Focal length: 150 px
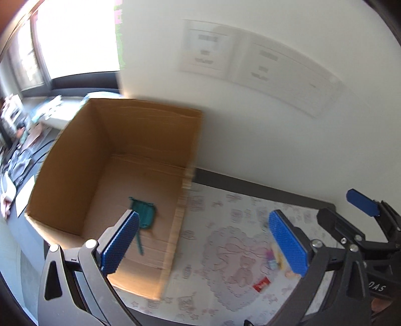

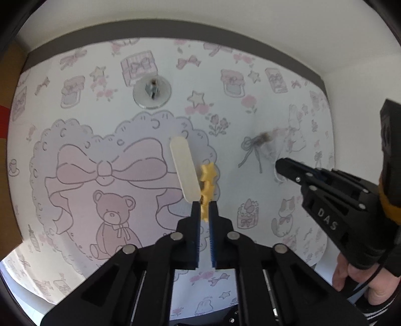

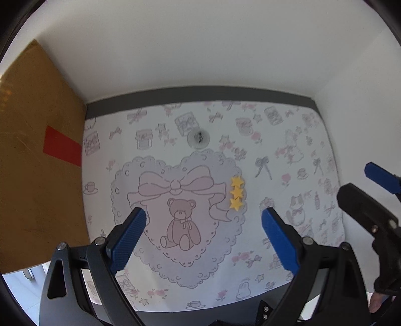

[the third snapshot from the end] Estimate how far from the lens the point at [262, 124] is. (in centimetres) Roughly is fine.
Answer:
27
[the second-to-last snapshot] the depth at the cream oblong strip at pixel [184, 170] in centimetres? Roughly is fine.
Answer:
17
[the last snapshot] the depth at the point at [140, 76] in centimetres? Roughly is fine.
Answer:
24
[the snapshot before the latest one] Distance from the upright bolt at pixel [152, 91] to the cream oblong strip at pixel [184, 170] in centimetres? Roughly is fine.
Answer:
10
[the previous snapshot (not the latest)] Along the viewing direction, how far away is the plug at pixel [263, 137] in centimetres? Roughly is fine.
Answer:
21
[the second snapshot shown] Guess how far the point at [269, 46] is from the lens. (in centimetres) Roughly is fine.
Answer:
22
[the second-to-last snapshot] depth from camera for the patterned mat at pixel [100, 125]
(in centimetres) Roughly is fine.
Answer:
13
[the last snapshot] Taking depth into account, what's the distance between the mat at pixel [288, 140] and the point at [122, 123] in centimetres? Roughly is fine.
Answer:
35
